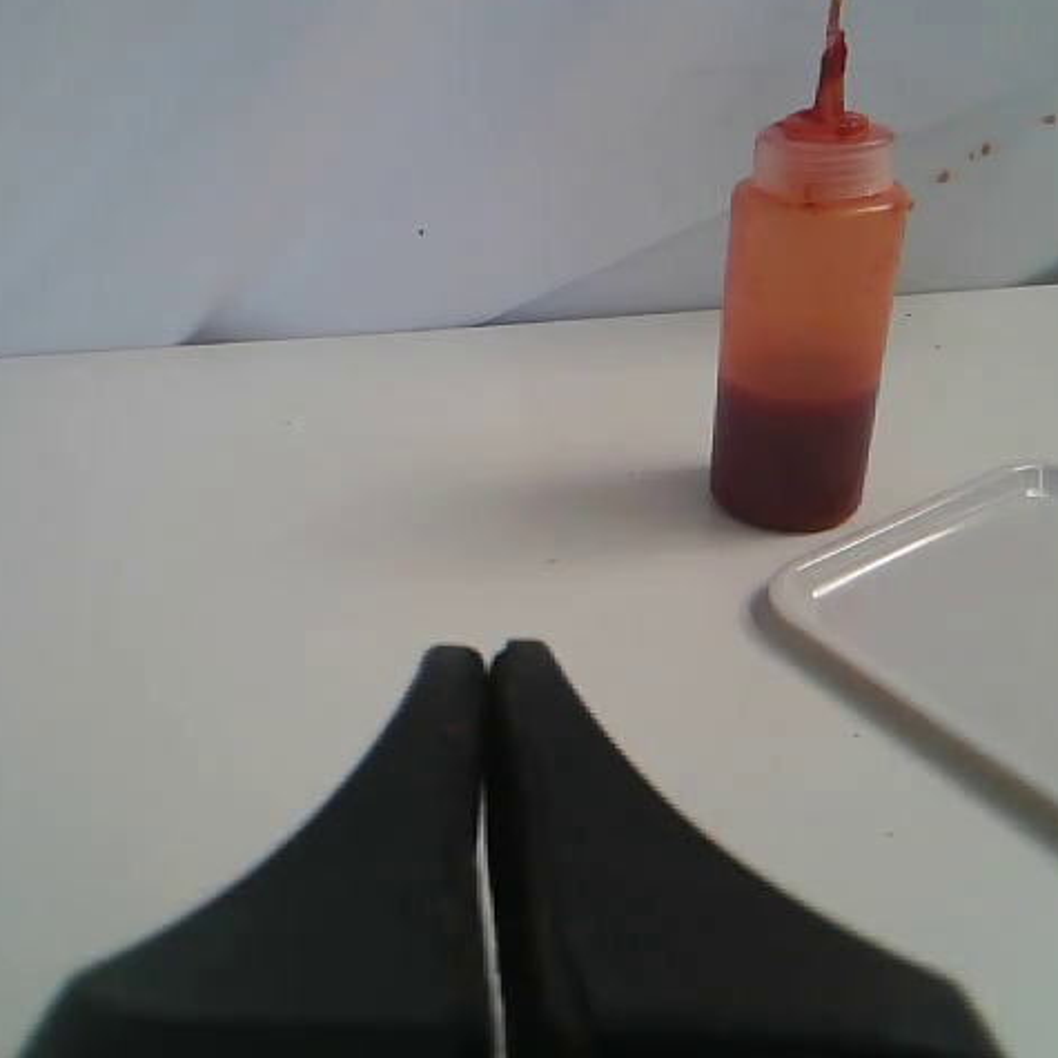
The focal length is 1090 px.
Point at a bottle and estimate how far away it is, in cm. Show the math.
Pixel: (823, 206)
Edges: (768, 526), (846, 51)
Size in pixels = √((846 - 768)² + (526 - 51)²) = 481 px
Real size ≈ 19.7 cm
Depth = focal length · real size / size in pixels = 1090 · 19.7 / 481 = 44.6 cm
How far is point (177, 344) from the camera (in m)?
0.69
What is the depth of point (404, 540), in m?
0.49
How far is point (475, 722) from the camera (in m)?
0.10
